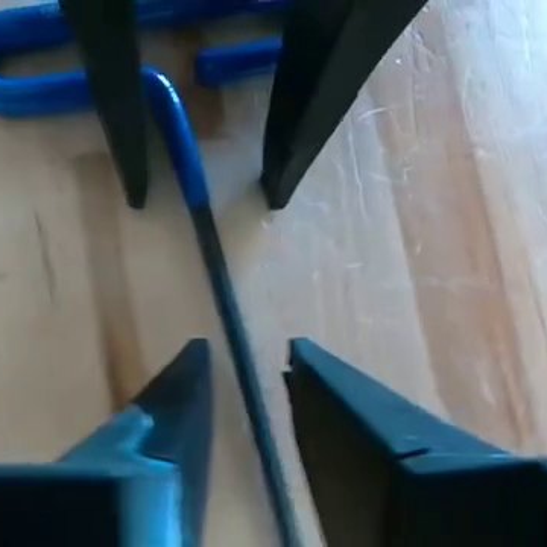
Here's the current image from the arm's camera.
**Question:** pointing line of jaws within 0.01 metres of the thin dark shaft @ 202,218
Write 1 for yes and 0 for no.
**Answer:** 0

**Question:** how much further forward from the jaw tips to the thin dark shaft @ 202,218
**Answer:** 0.030 metres.

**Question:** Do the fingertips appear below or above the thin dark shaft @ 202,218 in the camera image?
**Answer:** Below.

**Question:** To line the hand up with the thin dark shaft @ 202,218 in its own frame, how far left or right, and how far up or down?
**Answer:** Left by 0.012 metres, up by 0.025 metres.

